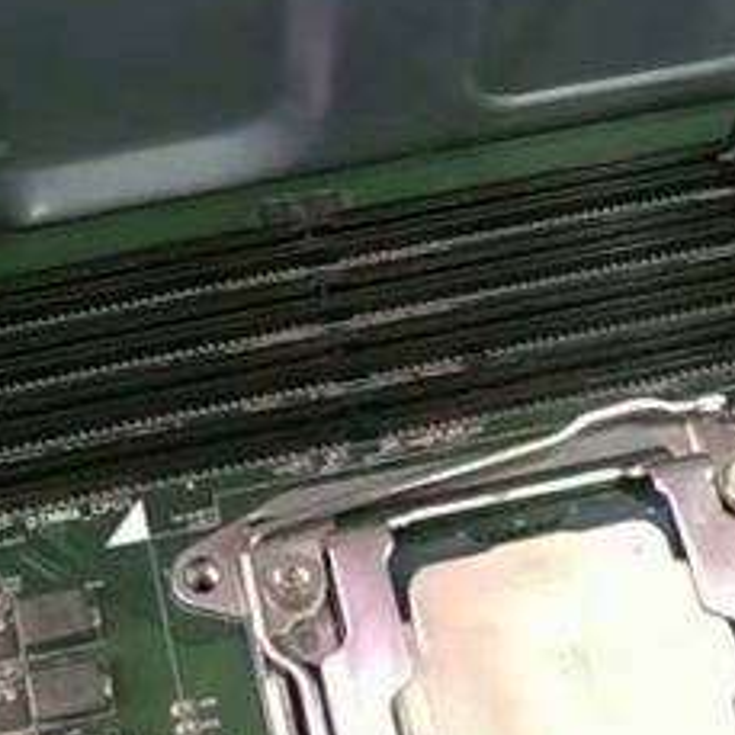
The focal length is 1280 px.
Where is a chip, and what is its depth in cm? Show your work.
Pixel: (69, 691)
Opposite edges: (30, 696), (106, 683)
Size in pixels = sqrt((106 - 30)^2 + (696 - 683)^2) = 77 px
Physical size ≈ 1.1 cm
Depth = focal length * physical size / size in pixels = 1280 * 1.1 / 77 = 18.3 cm
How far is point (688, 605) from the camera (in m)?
0.18
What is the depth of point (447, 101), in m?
0.20
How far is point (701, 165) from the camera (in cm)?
20.5
